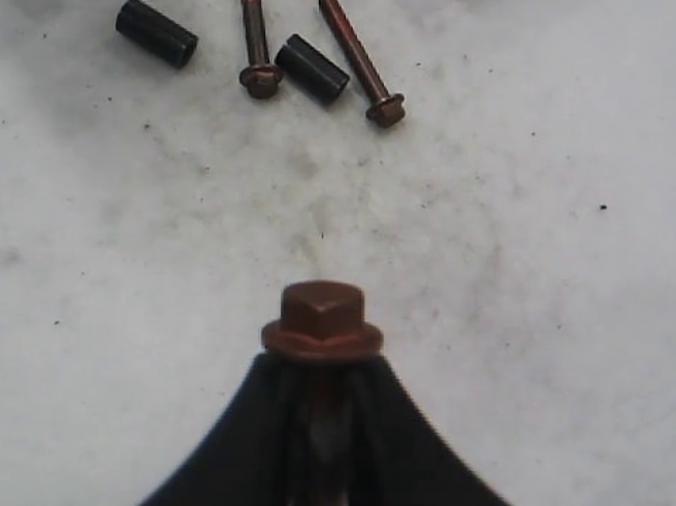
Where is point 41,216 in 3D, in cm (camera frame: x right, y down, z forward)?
(-12.8, -1.6, 29.7)

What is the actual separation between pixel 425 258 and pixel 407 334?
0.122 ft

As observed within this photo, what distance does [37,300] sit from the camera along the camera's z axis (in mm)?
290

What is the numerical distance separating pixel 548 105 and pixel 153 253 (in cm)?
21.2

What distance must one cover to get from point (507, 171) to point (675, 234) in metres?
0.09

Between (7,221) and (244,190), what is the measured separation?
0.333 ft

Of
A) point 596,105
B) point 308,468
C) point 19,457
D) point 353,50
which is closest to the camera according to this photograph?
point 308,468

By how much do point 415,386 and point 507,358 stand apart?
4.6 centimetres

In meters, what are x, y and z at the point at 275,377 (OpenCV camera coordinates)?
(-0.009, 0.019, 0.106)

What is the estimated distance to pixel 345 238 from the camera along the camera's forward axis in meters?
0.32

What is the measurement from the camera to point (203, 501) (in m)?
0.07

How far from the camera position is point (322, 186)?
32.4 cm

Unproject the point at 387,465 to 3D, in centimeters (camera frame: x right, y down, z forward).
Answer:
(0.6, 2.5, 8.4)

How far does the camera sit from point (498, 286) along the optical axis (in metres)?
0.33

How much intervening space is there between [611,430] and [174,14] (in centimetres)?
28.3

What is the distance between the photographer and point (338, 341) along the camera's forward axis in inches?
4.29

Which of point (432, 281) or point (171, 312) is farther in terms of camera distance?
point (432, 281)

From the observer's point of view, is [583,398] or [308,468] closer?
[308,468]

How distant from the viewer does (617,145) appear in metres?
0.36

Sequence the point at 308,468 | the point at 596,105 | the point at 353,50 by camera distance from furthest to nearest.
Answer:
1. the point at 596,105
2. the point at 353,50
3. the point at 308,468

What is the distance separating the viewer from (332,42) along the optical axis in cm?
34.0

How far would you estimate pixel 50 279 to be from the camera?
29.2 cm

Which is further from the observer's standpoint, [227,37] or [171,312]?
[227,37]
